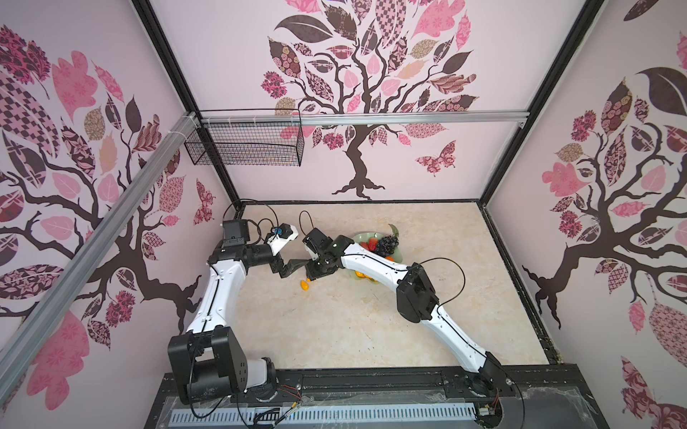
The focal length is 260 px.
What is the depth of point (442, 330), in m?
0.641
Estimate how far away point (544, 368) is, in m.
0.795
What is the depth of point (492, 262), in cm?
103.1
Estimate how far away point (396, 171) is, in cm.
116.6
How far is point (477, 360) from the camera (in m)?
0.653
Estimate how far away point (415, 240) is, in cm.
110.0
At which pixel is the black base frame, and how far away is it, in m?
(541, 395), 0.743 m
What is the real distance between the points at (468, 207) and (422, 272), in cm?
73.0
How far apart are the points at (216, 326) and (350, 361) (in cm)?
50.3
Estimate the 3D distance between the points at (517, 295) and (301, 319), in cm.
77.7
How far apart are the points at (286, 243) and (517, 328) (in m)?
0.807
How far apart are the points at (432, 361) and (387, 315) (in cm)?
19.2
